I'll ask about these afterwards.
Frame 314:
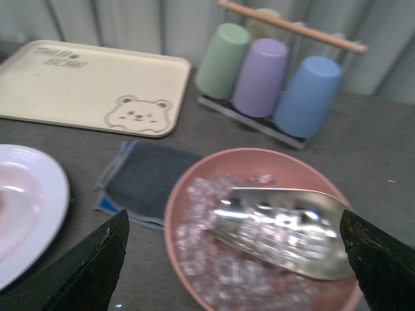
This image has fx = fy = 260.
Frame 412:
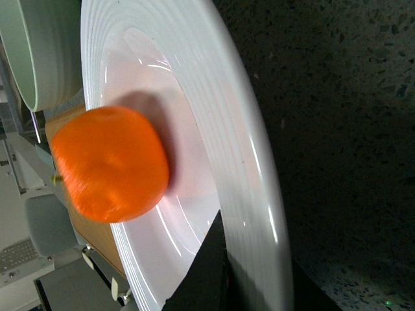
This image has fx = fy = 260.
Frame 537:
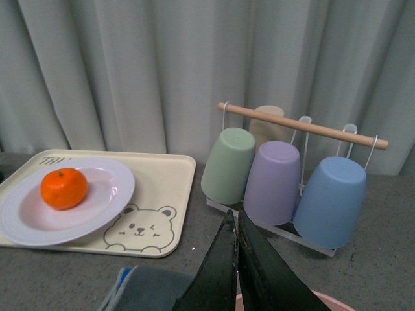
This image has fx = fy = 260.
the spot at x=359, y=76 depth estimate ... 46.0 cm
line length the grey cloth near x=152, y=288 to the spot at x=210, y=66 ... 36.7 cm
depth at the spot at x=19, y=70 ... 49.8 cm
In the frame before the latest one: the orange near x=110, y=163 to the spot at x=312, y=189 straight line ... 9.6 cm
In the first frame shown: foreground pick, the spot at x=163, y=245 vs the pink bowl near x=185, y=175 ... the pink bowl near x=185, y=175
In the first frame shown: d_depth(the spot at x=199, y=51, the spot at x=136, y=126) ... 12.9 cm
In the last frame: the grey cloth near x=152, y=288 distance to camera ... 32.7 cm
